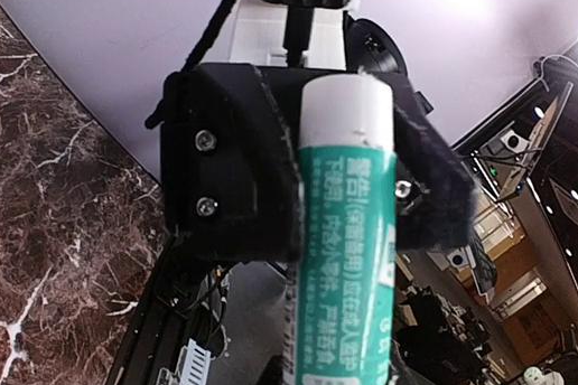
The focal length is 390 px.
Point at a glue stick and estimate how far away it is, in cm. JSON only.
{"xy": [341, 287], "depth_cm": 7.1}
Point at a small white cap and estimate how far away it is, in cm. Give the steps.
Location: (348, 112)
Opposite edges: (301, 109), (392, 113)
Span in pixels = √((392 - 301)² + (113 - 109)²) = 91 px
Actual span ≈ 2.0 cm
Depth = focal length × actual span / span in pixels = 390 × 2.0 / 91 = 8.6 cm
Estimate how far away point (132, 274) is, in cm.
46.7
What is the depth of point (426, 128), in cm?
9.7
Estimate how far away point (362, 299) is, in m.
0.071
